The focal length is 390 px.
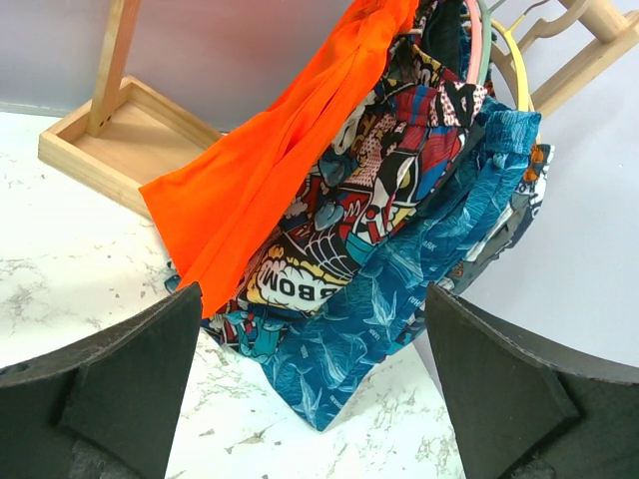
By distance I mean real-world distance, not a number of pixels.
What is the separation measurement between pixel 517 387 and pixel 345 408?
607 millimetres

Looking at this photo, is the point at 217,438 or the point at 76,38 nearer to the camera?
the point at 217,438

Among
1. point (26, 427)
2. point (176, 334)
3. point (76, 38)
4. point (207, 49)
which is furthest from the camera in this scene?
point (207, 49)

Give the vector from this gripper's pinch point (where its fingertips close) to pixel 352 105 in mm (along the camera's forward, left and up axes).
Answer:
(214, -35, 147)

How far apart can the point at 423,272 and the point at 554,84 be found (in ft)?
0.953

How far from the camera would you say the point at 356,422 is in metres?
0.633

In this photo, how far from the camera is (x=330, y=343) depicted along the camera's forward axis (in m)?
0.555

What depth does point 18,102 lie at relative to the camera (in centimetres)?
66.9

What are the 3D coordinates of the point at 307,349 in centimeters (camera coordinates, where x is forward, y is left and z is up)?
(58.8, 1.6, -16.5)

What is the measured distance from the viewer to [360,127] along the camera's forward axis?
506 mm

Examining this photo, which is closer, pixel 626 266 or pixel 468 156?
pixel 468 156

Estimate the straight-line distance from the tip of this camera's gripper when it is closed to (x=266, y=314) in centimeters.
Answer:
44.4

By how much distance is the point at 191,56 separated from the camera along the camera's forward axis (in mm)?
750

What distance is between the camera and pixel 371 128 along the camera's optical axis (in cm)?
49.2

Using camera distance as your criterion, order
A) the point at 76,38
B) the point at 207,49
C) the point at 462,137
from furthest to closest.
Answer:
the point at 207,49 > the point at 76,38 > the point at 462,137

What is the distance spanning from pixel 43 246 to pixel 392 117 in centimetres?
49.0

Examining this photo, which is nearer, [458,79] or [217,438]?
[458,79]

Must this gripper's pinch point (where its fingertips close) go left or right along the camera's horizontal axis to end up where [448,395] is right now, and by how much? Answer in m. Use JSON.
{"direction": "right", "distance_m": 0.044}

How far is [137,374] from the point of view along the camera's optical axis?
0.316ft

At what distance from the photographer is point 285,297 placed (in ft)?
1.657

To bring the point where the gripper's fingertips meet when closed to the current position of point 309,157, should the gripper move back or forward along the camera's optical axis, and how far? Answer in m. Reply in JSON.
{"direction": "forward", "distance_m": 0.242}

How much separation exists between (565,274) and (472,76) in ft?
1.288

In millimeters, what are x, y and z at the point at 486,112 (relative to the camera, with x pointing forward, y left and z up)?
(394, -172, 130)

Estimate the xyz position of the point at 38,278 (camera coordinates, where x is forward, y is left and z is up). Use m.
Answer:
(0.501, 0.362, -0.050)

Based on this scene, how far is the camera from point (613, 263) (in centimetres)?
55.7

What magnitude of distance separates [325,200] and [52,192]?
0.411m

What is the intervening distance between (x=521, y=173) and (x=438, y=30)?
22.2 cm
